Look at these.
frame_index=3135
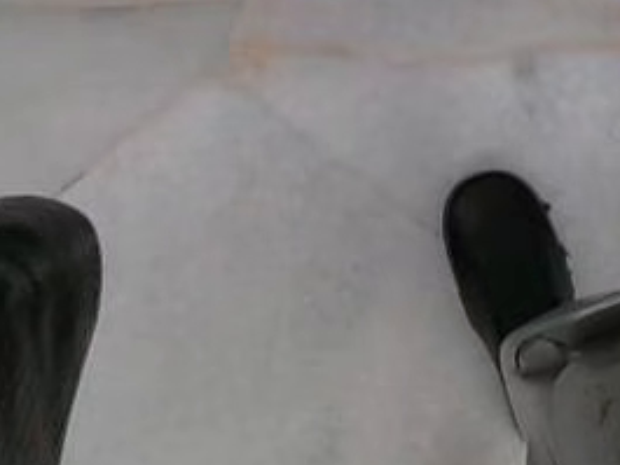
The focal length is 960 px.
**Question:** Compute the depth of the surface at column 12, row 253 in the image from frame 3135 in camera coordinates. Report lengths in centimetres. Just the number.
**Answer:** 8.1

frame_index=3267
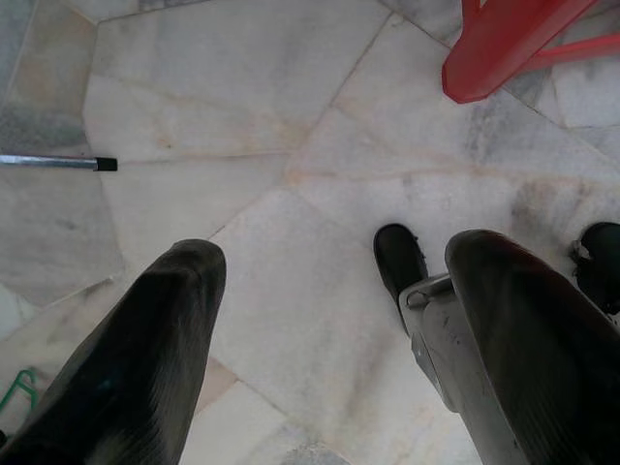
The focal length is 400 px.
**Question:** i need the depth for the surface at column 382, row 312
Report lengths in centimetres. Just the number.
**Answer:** 63.8

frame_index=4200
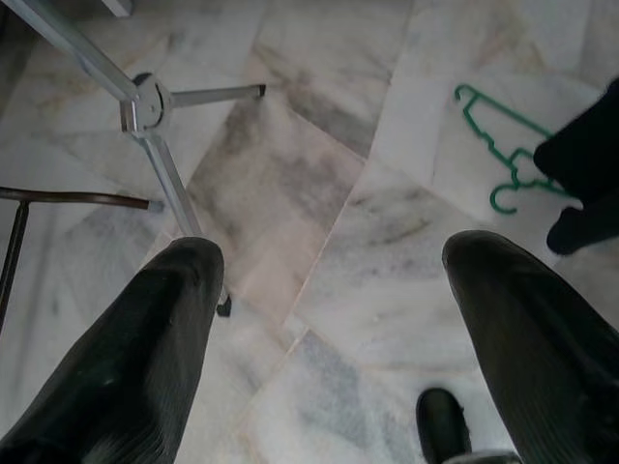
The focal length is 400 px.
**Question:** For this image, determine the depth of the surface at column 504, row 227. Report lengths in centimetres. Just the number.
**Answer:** 64.4

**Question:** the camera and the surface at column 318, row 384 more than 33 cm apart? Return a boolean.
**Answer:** True

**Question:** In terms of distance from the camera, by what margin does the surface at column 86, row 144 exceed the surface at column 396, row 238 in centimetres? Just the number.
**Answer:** 17.9

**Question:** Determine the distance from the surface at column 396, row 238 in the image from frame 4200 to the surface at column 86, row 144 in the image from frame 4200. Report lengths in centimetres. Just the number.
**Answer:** 68.8

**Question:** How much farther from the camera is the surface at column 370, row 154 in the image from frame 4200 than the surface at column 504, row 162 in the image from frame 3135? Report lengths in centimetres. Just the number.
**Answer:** 9.9

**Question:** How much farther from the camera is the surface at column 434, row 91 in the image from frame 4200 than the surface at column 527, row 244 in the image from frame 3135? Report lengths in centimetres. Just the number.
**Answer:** 12.5

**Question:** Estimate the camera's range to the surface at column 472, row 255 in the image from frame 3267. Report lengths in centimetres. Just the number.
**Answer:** 9.2

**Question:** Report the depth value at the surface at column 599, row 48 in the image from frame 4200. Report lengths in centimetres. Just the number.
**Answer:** 70.1

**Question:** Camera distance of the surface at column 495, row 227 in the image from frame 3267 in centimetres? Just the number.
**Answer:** 62.1

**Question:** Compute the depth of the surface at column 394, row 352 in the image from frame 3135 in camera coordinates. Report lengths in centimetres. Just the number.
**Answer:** 64.3

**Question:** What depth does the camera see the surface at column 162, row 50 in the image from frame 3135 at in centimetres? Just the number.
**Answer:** 63.9

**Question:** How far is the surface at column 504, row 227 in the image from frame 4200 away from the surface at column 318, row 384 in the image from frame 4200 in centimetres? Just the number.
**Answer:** 39.4

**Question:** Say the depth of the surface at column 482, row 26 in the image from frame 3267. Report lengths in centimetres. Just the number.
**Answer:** 44.5

